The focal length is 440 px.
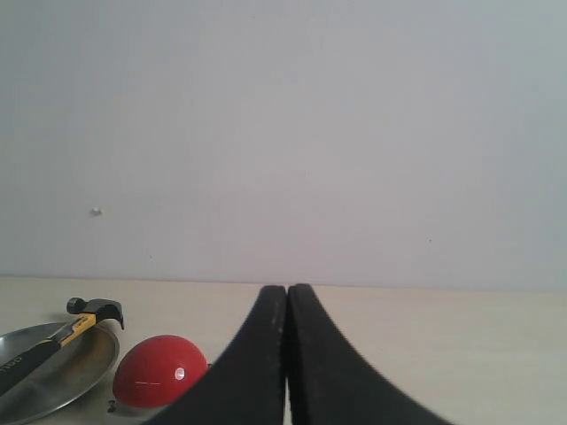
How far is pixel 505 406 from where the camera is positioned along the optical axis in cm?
44.1

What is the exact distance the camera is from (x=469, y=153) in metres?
0.611

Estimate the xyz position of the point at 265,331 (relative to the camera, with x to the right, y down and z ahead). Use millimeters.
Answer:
(-3, 28, 90)

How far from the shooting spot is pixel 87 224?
0.736 m

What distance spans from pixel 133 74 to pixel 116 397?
0.434 meters

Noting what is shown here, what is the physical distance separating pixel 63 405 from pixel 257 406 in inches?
18.33

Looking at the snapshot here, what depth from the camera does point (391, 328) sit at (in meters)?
0.587

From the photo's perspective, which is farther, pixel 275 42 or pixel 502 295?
pixel 502 295

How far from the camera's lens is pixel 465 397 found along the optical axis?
457 millimetres

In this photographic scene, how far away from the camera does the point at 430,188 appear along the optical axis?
635mm

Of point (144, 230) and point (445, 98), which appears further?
point (144, 230)

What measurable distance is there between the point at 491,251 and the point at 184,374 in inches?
18.78

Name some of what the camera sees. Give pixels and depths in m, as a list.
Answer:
- red button [161, 382]: 0.402 m

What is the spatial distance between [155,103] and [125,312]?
0.315 meters

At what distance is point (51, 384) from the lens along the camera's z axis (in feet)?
1.616

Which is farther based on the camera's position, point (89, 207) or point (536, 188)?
point (89, 207)

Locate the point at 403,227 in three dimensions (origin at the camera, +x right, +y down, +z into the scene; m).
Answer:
(0.184, 0.048, 0.661)

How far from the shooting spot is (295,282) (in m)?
0.719
